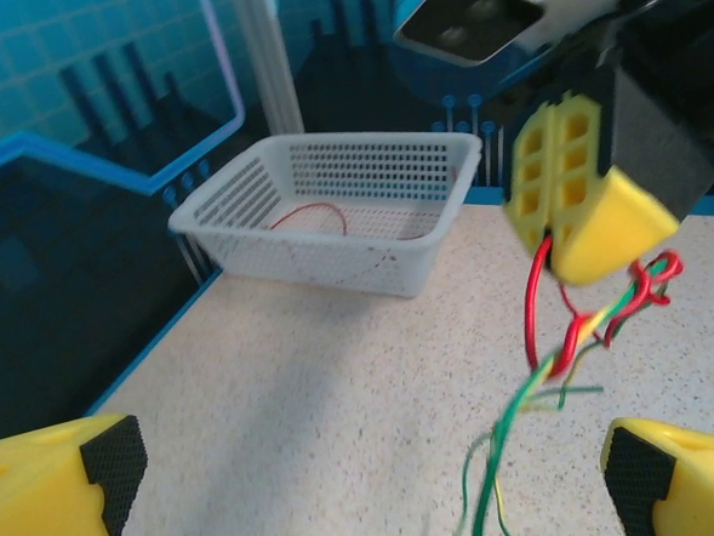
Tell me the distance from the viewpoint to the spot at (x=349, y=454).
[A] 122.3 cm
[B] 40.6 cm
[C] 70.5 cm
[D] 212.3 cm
B
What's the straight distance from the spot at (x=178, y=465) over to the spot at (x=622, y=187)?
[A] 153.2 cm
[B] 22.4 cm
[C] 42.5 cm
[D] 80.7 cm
C
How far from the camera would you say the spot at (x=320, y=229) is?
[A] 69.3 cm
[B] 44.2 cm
A
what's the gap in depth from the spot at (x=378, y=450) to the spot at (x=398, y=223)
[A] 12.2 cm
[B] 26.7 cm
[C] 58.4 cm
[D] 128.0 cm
B
